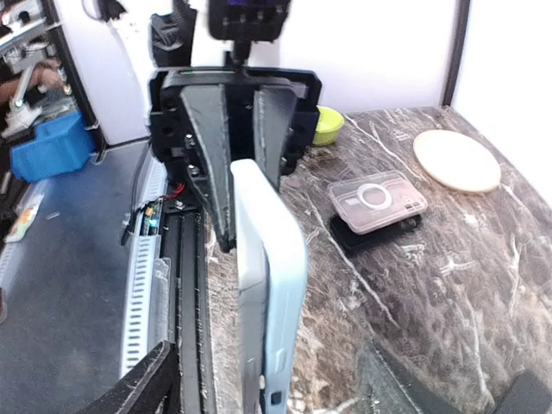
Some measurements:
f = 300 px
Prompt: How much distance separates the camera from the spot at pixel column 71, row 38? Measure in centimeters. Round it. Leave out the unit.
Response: 49

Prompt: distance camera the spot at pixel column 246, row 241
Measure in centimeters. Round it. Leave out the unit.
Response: 9

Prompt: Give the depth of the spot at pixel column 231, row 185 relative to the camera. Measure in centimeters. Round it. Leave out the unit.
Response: 12

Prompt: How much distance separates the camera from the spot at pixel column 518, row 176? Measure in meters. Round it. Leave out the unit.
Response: 0.51

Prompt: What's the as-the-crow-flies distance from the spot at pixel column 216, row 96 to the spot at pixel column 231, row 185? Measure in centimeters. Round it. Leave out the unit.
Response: 5

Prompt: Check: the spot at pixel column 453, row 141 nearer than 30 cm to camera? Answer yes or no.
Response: No.

